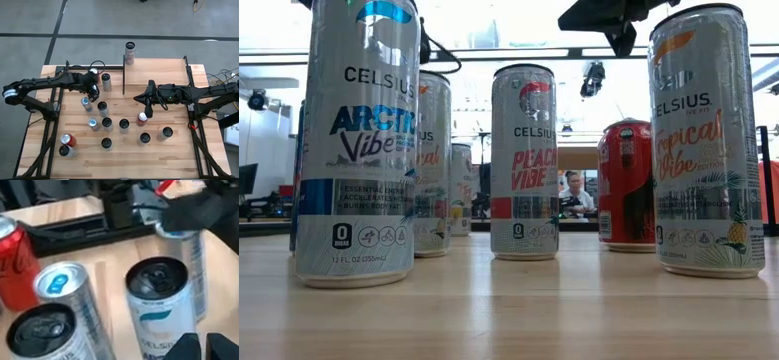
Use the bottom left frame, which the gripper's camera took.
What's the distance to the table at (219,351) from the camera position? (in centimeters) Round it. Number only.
9
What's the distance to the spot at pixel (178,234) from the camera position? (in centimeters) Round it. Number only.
39
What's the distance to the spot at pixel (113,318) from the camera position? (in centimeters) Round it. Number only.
50
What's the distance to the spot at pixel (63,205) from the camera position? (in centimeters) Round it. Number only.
78
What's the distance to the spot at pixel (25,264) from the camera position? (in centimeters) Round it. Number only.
51
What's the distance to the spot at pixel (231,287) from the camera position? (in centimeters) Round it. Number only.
50
